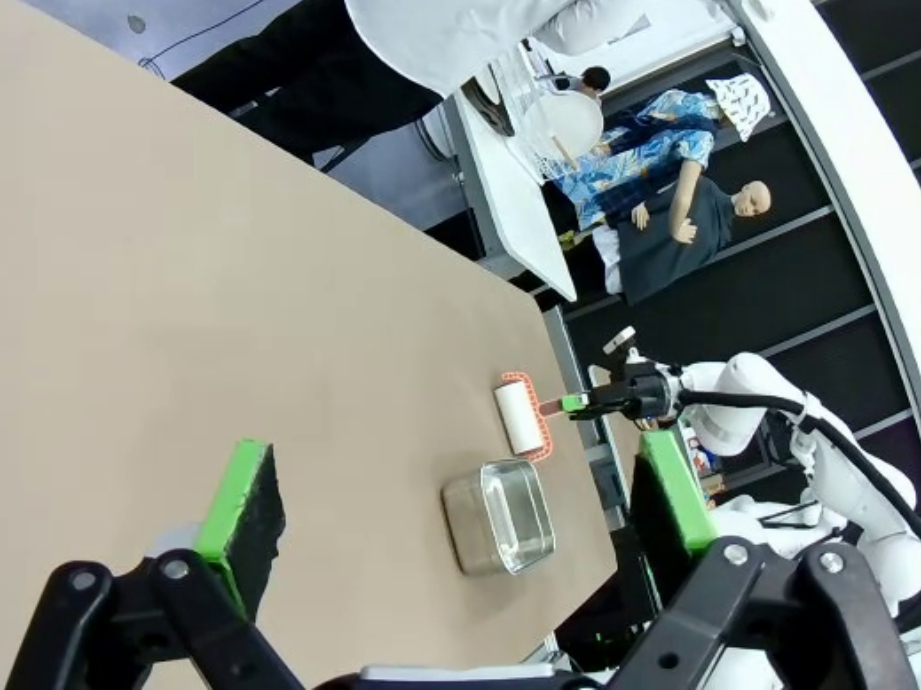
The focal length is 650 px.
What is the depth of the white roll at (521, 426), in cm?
95.2
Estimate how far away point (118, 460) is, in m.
0.34
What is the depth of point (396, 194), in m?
3.05
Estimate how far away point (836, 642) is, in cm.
7.5
